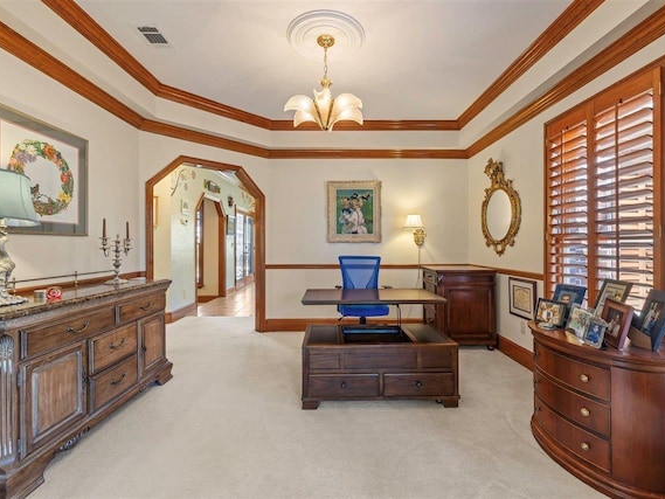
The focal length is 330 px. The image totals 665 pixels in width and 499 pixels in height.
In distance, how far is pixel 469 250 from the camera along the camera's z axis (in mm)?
4956

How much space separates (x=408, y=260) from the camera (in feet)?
16.3

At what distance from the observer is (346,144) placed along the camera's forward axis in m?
4.84

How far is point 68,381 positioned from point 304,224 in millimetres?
3391

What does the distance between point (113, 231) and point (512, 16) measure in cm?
406

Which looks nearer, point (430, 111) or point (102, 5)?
point (102, 5)

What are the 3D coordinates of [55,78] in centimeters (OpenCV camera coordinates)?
(-220, -136, 262)

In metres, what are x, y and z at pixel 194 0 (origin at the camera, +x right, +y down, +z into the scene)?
(-0.99, -1.79, 2.37)

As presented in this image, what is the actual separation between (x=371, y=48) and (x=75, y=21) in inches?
92.7

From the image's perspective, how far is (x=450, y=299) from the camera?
13.2 feet

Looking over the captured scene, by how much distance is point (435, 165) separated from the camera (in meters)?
4.95

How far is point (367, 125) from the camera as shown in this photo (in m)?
4.78

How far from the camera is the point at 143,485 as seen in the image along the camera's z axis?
5.81ft

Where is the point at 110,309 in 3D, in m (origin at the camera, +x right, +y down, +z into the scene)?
(-1.60, 0.43, 2.38)

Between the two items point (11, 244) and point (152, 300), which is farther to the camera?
point (152, 300)

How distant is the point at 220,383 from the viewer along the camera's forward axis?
3090mm

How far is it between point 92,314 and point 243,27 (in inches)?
96.3

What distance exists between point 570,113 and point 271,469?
3528mm

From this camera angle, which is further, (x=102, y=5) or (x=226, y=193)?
(x=226, y=193)

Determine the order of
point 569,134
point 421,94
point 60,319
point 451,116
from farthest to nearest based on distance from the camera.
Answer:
point 451,116 > point 421,94 > point 569,134 > point 60,319

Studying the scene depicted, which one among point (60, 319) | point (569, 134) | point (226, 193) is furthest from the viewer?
point (226, 193)

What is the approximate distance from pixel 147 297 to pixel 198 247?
16.4ft

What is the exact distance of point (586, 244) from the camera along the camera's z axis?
2644 millimetres
